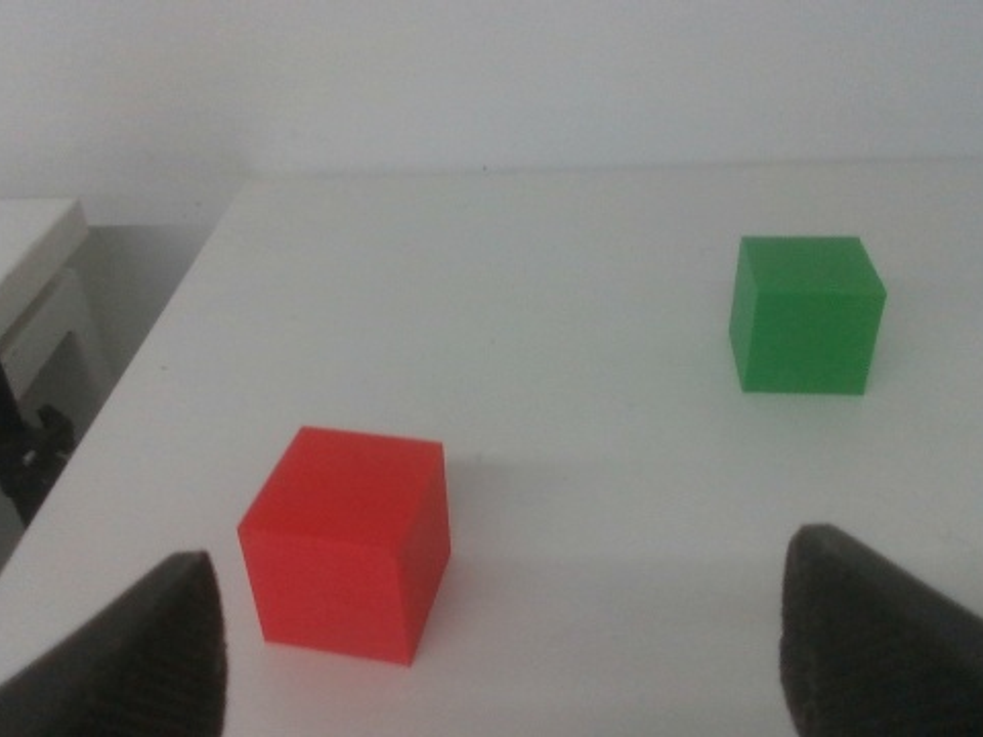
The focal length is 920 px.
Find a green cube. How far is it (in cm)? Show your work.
Location: (811, 293)
Opposite edges: (805, 393), (809, 239)
Apparent span = √((809 − 805)² + (393 − 239)²) = 154 px
Actual span ≈ 6.8 cm
Depth = focal length × actual span ÷ apparent span = 920 × 6.8 ÷ 154 = 40.6 cm
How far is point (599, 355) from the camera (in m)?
0.435
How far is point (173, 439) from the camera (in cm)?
40.1
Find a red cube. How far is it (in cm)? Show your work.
Location: (347, 518)
Opposite edges: (325, 650), (362, 434)
Apparent span = √((362 − 325)² + (650 − 434)²) = 219 px
Actual span ≈ 7.0 cm
Depth = focal length × actual span ÷ apparent span = 920 × 7.0 ÷ 219 = 29.4 cm
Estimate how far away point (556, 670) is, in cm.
29.0
